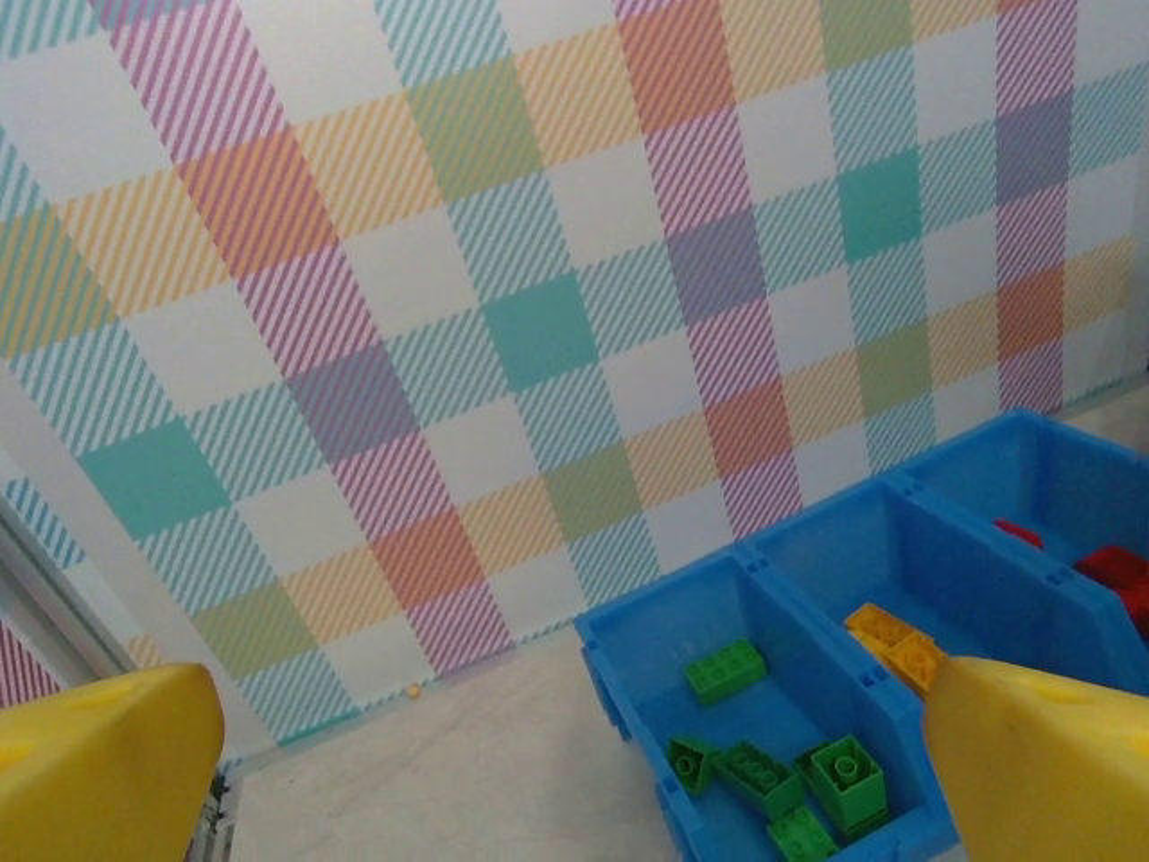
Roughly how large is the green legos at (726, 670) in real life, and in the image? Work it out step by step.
True span ≈ 6.7 cm
Endpoints: (691, 689), (762, 653)
Span in the image = √((762 − 691)² + (689 − 653)²) = 80 px
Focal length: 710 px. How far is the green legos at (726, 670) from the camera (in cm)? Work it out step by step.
Depth = focal length × true span ÷ span in the image = 710 × 6.7 ÷ 80 = 59.5 cm
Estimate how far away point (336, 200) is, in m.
0.538
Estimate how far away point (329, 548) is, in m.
0.647
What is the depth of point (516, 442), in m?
0.659
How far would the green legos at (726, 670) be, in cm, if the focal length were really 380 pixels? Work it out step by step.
Depth = focal length × true span ÷ span in the image = 380 × 6.7 ÷ 80 = 31.8 cm
